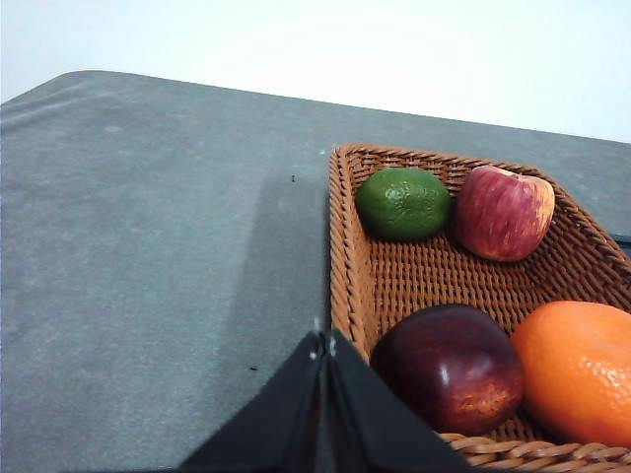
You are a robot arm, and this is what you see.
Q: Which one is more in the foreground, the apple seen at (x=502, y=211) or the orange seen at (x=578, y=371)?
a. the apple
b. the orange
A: b
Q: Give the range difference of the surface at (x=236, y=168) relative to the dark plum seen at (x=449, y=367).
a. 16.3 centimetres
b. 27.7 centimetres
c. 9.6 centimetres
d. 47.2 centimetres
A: b
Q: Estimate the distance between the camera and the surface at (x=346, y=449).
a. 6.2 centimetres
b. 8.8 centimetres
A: b
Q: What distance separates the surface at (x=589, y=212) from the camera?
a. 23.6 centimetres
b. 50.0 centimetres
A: b
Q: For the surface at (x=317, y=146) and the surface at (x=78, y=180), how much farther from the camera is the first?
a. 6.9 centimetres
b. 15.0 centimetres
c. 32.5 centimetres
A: b
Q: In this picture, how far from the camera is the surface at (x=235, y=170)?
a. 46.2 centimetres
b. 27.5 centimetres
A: a
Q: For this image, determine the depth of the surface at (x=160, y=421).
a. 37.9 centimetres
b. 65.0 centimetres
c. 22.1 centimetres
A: c
